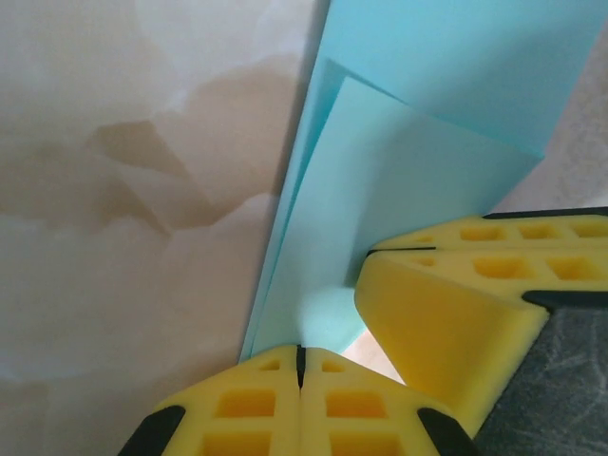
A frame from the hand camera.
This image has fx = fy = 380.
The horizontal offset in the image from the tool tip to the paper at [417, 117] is 0.03 m right.
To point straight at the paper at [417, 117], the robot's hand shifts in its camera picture up.
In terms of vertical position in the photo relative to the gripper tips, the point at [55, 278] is further up.
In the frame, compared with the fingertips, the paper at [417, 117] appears higher.
